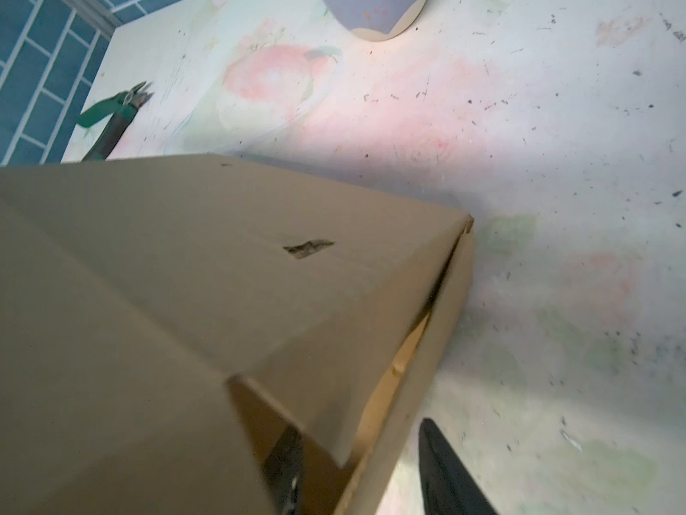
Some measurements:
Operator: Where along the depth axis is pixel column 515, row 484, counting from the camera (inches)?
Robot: 6.5
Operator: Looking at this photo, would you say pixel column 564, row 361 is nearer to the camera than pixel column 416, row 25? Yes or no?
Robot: yes
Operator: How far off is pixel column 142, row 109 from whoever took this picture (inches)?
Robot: 19.6
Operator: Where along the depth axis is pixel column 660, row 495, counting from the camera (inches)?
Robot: 5.5
